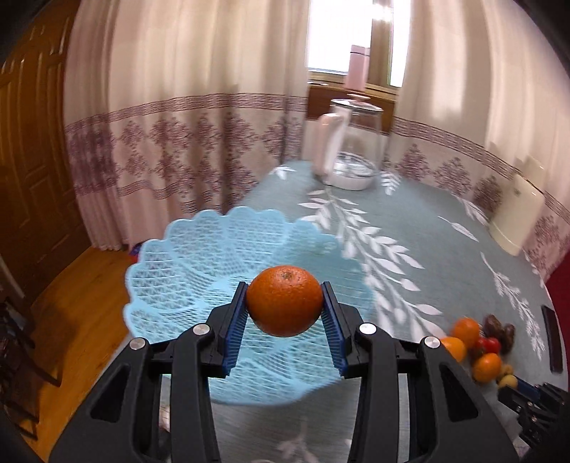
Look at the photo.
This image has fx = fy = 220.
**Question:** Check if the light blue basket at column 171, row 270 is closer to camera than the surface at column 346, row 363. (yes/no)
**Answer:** No.

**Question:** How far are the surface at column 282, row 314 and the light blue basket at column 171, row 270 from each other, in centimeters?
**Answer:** About 15.1 cm.

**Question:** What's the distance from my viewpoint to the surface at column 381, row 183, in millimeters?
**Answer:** About 502 mm.

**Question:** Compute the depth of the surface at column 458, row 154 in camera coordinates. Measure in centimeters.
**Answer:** About 48.0 cm.

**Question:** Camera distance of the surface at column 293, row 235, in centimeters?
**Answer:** About 26.2 cm.

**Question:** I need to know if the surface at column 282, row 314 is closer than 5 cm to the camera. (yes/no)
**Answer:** No.

